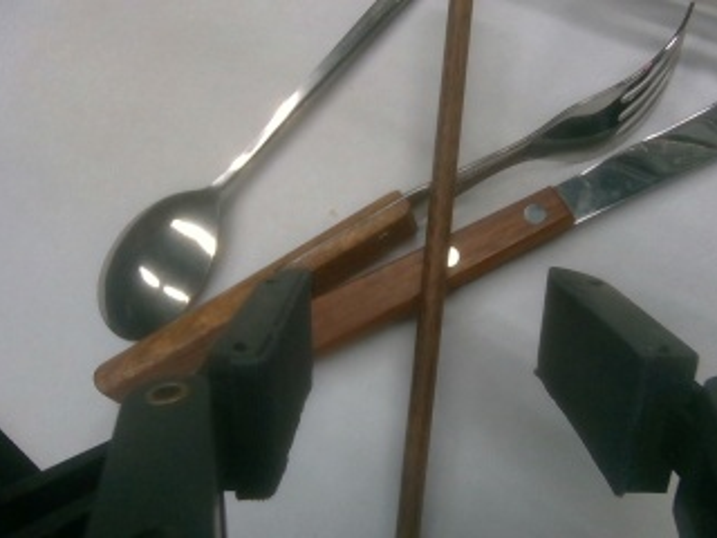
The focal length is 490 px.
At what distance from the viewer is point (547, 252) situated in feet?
0.454

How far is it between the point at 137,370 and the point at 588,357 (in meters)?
0.112

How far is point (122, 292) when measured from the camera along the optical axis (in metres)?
0.159

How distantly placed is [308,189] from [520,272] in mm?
73

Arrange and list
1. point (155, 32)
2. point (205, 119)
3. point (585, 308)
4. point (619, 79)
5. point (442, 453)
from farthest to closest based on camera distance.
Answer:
point (155, 32) → point (205, 119) → point (619, 79) → point (442, 453) → point (585, 308)

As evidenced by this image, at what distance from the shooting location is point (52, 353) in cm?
15.9

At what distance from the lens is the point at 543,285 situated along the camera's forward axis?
13.5 cm

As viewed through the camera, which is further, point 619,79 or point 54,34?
point 54,34

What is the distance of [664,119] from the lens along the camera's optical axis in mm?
145

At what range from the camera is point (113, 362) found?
0.135 meters

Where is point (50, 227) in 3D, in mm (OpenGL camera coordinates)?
(-109, 15, -177)

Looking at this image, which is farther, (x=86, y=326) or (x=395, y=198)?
(x=86, y=326)

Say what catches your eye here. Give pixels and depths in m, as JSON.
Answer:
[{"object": "fork", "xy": [581, 119], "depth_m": 0.141}, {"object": "knife", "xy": [626, 162], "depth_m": 0.138}]

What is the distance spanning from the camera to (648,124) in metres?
0.145

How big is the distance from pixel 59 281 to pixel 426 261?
12.4cm

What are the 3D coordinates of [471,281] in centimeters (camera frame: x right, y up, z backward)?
(3.3, -0.4, -14.0)

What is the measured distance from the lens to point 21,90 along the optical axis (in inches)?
8.07

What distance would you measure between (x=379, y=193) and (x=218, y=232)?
0.054 m
